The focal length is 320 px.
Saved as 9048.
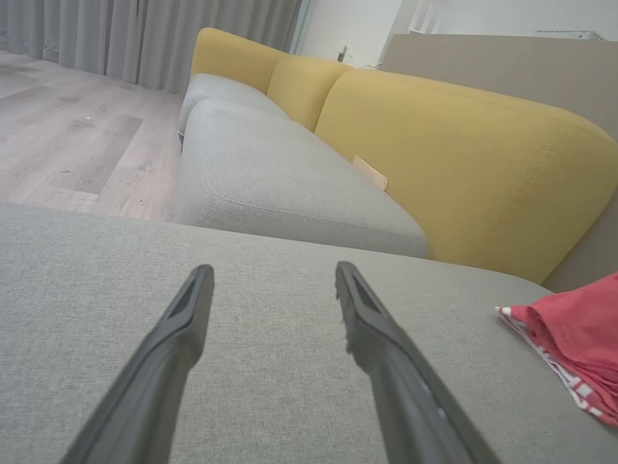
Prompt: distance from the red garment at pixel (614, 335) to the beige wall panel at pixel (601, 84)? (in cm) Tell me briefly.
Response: Straight line: 78.0 centimetres.

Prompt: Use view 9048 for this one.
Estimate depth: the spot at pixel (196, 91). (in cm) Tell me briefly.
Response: About 171.1 centimetres.

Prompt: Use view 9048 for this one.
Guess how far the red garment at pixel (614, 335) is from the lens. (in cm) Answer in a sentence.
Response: It's 35.5 centimetres away.

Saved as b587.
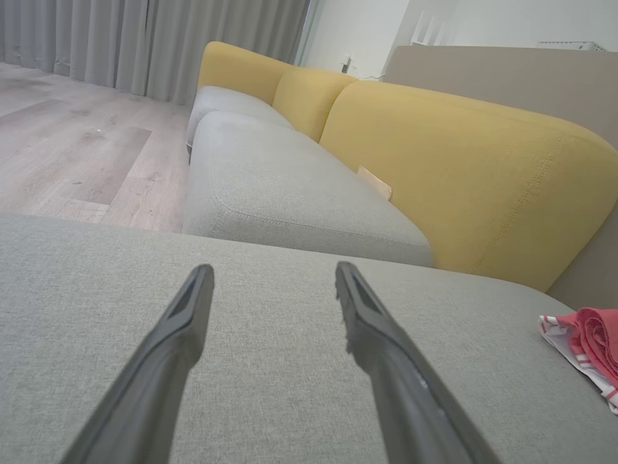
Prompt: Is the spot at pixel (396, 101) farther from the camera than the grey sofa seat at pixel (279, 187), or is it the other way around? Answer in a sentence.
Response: The farther one is the spot at pixel (396, 101).

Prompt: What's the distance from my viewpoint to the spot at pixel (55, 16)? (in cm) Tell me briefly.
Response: Estimated at 259.7 centimetres.

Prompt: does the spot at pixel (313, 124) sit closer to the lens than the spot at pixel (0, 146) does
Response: No.

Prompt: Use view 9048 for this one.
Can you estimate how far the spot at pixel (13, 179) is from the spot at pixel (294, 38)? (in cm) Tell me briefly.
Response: Just about 305.5 centimetres.

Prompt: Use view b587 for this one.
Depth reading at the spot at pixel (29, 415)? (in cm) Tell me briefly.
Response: 14.5 centimetres.

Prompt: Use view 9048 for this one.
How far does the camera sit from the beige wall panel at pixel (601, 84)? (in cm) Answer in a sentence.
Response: The depth is 83.3 centimetres.

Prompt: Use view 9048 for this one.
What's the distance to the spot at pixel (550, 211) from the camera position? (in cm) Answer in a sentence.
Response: It's 71.1 centimetres away.

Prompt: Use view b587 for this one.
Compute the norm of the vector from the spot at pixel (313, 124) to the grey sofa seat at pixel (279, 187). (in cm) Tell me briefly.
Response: Around 114.6 centimetres.

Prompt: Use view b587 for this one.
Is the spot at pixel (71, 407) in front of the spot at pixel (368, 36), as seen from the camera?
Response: Yes.

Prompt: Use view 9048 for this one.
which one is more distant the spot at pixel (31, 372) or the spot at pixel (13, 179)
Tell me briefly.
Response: Looks like the spot at pixel (13, 179).

